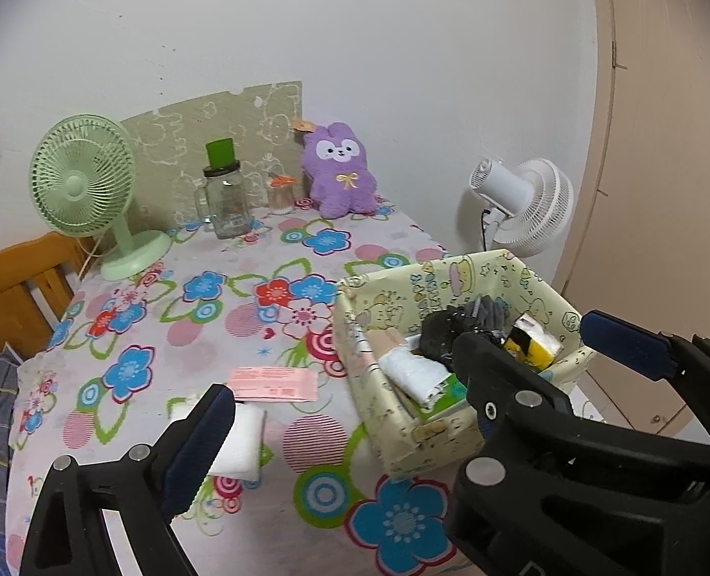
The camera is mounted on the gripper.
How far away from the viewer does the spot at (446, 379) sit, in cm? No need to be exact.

24

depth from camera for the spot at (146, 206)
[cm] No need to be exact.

59

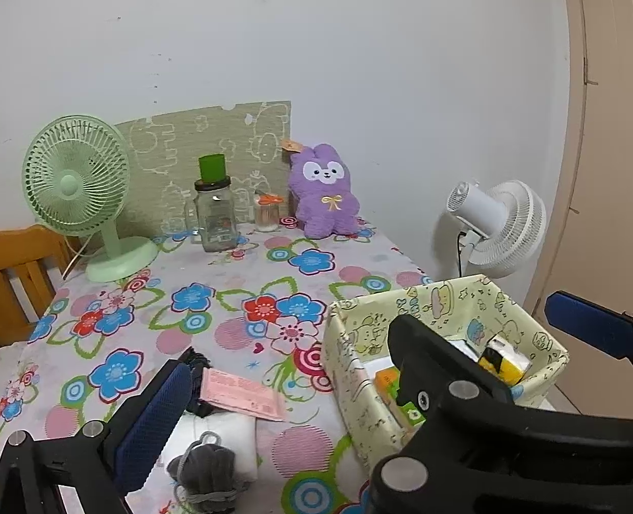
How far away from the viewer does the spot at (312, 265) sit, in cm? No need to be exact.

55

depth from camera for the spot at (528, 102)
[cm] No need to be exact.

80

